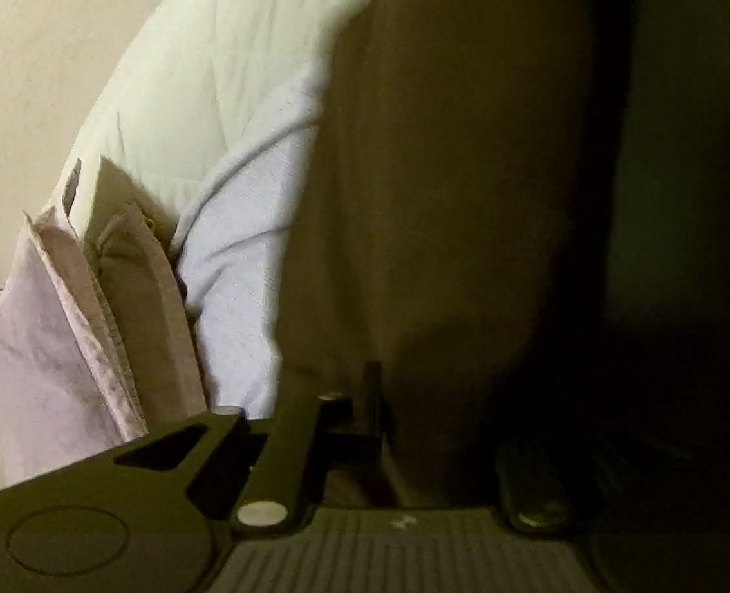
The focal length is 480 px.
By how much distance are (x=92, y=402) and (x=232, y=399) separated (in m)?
0.157

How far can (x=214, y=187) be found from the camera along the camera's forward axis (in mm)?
504

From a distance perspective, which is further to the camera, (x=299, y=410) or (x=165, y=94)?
(x=165, y=94)

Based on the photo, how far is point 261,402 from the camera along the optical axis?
46.6cm

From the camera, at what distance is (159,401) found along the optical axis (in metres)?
0.508

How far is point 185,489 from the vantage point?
6.6 cm

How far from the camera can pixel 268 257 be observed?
46.9 centimetres

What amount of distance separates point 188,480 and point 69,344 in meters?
0.474

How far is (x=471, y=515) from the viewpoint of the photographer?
6.1 centimetres

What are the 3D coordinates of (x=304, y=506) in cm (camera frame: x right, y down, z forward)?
(-0.9, 3.1, 6.5)

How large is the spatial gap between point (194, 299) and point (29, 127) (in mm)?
443

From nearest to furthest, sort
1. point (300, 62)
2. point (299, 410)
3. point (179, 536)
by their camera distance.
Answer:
point (179, 536)
point (299, 410)
point (300, 62)

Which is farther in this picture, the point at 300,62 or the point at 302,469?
the point at 300,62

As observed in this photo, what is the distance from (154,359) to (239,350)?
124 millimetres

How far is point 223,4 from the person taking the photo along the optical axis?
0.409 m

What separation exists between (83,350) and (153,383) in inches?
3.94

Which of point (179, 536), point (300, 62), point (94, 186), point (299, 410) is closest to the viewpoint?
point (179, 536)

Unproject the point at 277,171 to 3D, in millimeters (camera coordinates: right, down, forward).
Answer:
(-87, -120, 449)

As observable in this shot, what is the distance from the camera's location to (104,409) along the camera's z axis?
433mm

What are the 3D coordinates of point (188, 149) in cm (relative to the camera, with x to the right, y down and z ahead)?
(-20.7, -16.7, 50.9)

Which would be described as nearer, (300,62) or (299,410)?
(299,410)

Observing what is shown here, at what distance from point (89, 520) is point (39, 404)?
528 mm

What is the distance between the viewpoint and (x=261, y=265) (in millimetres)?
474
